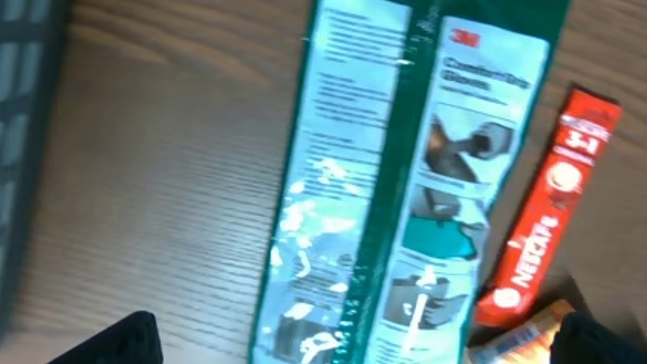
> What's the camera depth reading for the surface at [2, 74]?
22.1 cm
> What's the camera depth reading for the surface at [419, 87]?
27.1 cm
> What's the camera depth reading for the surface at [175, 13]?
28.7 cm
